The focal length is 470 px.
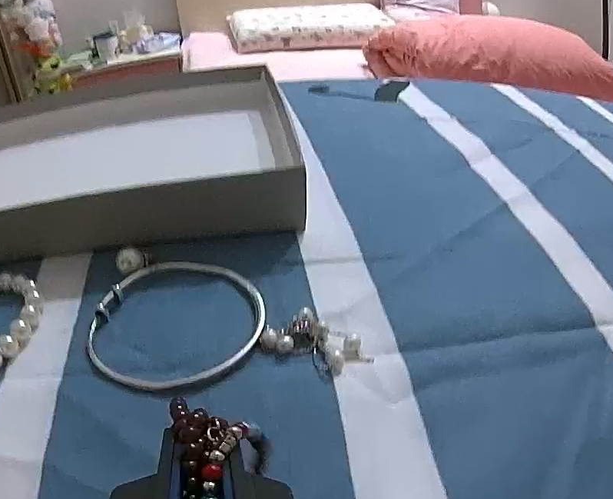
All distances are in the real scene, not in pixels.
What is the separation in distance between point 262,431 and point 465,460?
6.9cm

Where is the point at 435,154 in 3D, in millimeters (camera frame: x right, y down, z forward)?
(91, -66, 317)

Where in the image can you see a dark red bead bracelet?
[211,440]

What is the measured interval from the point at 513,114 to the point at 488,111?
0.03 meters

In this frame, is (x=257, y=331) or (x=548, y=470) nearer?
(x=548, y=470)

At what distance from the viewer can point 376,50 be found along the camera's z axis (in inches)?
57.15

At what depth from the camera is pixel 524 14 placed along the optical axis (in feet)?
7.28

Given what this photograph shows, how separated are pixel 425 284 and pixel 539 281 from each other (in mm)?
62

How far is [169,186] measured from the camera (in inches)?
8.24

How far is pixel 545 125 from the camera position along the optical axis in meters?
0.39

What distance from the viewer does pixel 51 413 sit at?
0.481 feet

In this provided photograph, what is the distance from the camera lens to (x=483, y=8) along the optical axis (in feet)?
6.99

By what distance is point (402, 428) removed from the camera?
14.9 centimetres

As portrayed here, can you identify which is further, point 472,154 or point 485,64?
point 485,64

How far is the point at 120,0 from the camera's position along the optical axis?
1.89m

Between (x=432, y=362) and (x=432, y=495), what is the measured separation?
0.177ft

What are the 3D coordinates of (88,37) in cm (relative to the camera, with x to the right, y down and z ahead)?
(-96.5, -105.9, 194.3)

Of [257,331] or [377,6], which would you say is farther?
[377,6]
